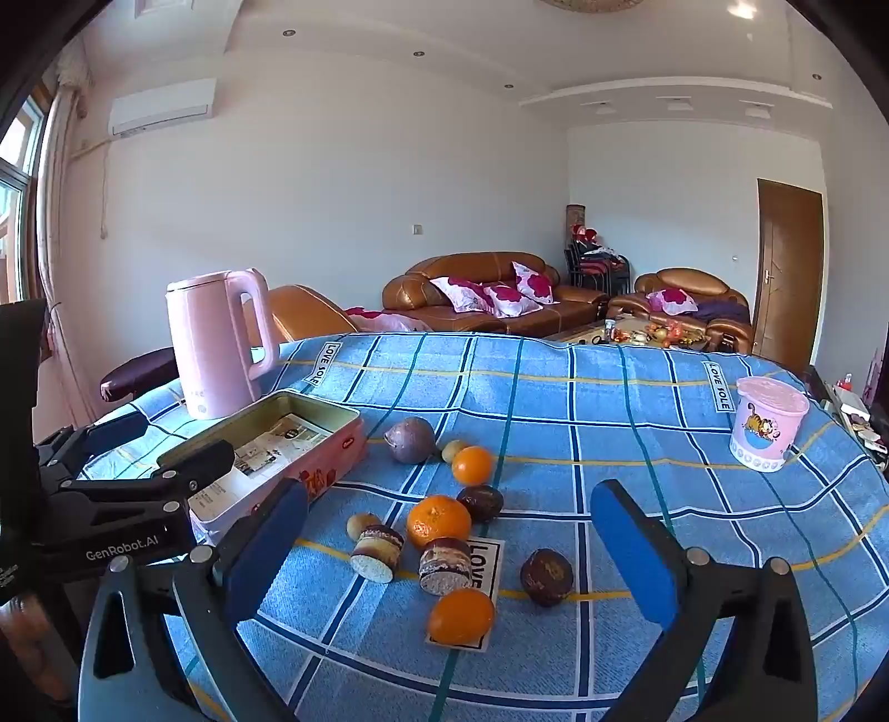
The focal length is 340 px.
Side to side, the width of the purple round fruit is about 5 centimetres.
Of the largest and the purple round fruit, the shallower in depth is the largest.
